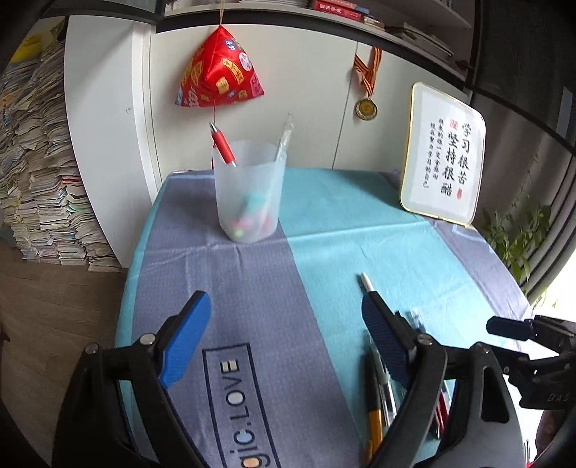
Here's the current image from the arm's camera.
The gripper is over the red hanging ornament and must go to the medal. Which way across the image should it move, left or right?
right
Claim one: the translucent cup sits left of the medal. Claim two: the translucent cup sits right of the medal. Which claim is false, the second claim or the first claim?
the second claim
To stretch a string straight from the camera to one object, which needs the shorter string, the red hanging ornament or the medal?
the red hanging ornament
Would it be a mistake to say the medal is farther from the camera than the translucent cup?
no
